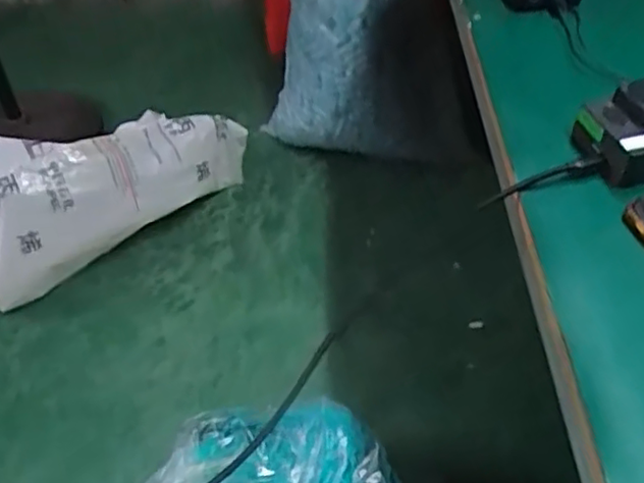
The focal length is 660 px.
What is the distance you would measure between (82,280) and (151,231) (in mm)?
205

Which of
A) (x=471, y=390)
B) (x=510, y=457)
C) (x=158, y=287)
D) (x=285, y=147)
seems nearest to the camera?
(x=510, y=457)

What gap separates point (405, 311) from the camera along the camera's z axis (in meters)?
1.44

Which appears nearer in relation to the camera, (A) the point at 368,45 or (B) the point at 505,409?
(B) the point at 505,409

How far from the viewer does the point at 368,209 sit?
164.6 cm

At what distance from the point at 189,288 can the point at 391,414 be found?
54.5 cm

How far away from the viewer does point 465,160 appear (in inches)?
62.45

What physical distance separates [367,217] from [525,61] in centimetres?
103.5

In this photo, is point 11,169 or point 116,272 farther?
point 116,272

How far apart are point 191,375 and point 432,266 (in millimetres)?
595

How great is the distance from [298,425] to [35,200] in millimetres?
799

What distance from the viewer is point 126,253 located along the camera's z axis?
162.1cm

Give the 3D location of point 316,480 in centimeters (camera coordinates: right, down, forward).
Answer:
(-0.8, 34.0, 94.0)

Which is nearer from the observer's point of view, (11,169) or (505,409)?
(505,409)

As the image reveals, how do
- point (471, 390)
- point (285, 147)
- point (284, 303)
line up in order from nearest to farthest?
1. point (471, 390)
2. point (284, 303)
3. point (285, 147)

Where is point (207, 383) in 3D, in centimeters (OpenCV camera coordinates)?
(-21.2, 26.2, 121.3)

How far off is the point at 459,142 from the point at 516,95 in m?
1.04

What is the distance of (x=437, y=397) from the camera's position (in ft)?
3.98

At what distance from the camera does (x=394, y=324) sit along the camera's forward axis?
4.635ft

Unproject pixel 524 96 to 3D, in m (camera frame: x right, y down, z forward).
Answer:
(0.177, -0.127, 0.584)

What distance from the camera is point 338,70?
1.50 m

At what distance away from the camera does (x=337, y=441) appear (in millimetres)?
967

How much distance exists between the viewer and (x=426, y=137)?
5.358 feet
